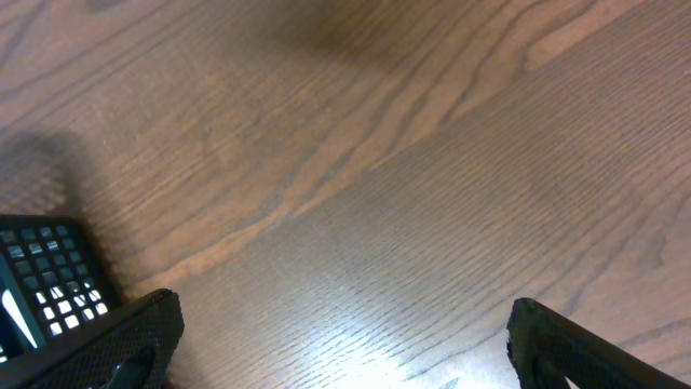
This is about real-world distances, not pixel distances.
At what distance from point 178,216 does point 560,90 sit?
33.1cm

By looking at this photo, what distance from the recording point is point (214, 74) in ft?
0.980

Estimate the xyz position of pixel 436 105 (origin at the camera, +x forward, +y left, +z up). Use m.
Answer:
(0.280, -0.076, 0.070)

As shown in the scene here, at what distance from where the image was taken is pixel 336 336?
293 mm

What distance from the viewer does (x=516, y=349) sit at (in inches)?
3.62

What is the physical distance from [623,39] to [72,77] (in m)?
0.460

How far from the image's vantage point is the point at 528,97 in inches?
10.75

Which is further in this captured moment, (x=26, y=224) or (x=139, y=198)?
(x=139, y=198)

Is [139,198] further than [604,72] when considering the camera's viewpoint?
Yes

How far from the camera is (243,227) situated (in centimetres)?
29.9

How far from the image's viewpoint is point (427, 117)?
0.281 m

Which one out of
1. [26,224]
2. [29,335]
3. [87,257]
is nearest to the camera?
[29,335]

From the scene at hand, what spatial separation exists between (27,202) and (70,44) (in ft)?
0.490

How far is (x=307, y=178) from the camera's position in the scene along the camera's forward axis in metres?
0.292

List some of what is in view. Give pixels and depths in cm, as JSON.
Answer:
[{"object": "black basket", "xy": [43, 270], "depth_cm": 25.4}]

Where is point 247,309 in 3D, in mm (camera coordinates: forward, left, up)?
(300, 81, -100)

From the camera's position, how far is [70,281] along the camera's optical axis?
0.887 ft

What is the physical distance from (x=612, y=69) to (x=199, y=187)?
34.5 centimetres
